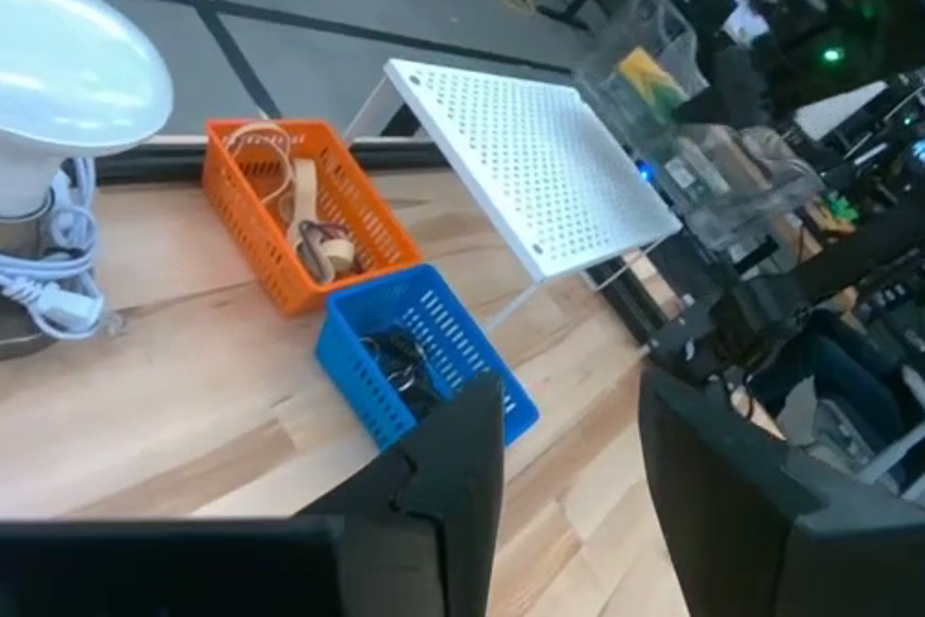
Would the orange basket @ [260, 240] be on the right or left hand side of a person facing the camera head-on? right
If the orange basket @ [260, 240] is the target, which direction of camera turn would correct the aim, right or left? left
